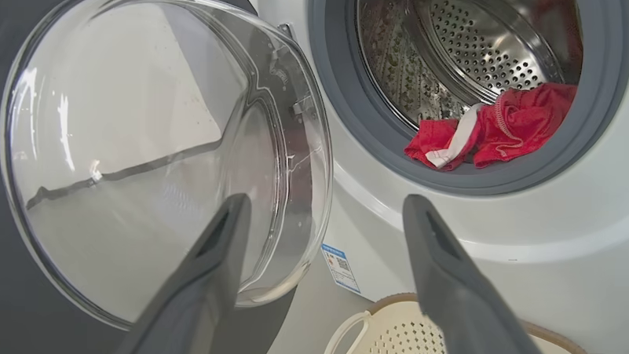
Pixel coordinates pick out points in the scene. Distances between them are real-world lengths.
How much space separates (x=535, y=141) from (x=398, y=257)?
0.239 m

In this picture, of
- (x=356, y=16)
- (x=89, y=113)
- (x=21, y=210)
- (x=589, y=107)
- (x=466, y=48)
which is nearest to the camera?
(x=21, y=210)

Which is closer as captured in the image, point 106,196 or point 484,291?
point 484,291

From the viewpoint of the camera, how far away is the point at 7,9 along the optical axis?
0.202 metres

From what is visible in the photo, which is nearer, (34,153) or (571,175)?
(34,153)

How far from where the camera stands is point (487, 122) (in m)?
0.436

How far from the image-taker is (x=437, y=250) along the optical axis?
78mm

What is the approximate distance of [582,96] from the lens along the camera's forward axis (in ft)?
0.949

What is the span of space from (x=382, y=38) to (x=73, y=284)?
0.548 meters

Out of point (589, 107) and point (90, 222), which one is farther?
point (589, 107)

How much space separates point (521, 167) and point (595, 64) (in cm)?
12.0

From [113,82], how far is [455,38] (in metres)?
0.584

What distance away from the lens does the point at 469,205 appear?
437mm

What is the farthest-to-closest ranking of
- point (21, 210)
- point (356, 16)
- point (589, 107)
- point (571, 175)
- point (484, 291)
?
point (356, 16) → point (571, 175) → point (589, 107) → point (21, 210) → point (484, 291)

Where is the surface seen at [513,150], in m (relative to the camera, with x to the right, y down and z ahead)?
(0.218, -0.029, 0.419)

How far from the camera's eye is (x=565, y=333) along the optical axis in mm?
417

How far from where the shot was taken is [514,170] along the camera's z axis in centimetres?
37.1

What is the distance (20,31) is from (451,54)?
2.066ft

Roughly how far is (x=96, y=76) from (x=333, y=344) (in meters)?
0.390

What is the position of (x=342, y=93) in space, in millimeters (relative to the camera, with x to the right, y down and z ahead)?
(36, -105, 478)

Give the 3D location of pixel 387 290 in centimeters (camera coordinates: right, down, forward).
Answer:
(11.5, 17.7, 62.1)

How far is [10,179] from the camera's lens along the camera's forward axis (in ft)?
0.671

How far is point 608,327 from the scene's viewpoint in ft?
1.232
